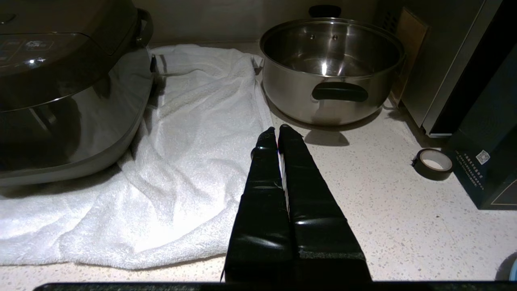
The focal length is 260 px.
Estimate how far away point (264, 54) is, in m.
0.44
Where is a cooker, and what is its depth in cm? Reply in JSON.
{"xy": [68, 89], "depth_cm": 27.7}
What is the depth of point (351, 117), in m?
0.43
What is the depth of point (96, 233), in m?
0.32
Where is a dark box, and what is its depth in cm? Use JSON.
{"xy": [488, 161], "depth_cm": 34.2}
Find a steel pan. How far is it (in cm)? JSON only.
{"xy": [331, 68], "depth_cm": 56.0}
